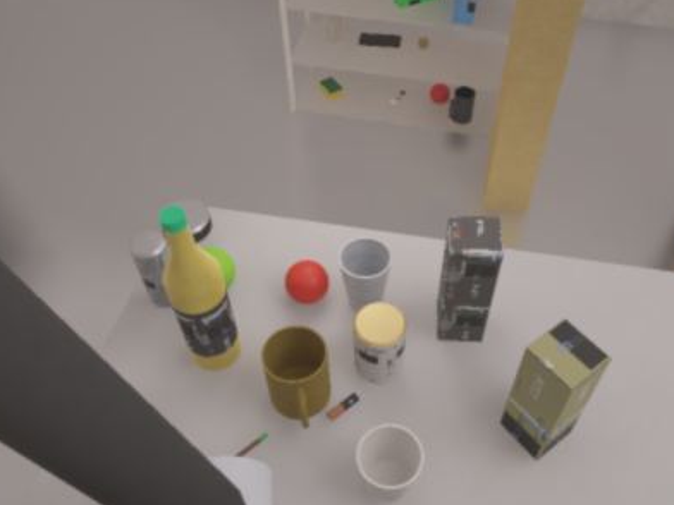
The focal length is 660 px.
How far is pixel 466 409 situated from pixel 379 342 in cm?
17.3

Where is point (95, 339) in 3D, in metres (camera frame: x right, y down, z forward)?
(-0.659, 0.241, 1.841)

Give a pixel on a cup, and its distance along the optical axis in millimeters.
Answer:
(389, 461), 889 millimeters

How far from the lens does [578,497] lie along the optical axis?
85.0 centimetres

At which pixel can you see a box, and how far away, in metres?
[468, 277], 0.886 metres

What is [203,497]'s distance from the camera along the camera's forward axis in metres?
0.584

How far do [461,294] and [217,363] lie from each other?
0.371 meters

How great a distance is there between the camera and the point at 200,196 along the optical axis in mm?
2184

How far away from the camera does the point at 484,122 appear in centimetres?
237.0

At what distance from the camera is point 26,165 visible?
7.573ft

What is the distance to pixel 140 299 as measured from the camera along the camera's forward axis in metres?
1.085

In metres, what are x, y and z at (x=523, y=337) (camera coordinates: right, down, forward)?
(0.291, 0.133, 1.010)

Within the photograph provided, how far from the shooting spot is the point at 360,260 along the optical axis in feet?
3.405

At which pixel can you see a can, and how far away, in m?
(379,342), 0.886 m

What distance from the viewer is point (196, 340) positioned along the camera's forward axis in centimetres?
93.2
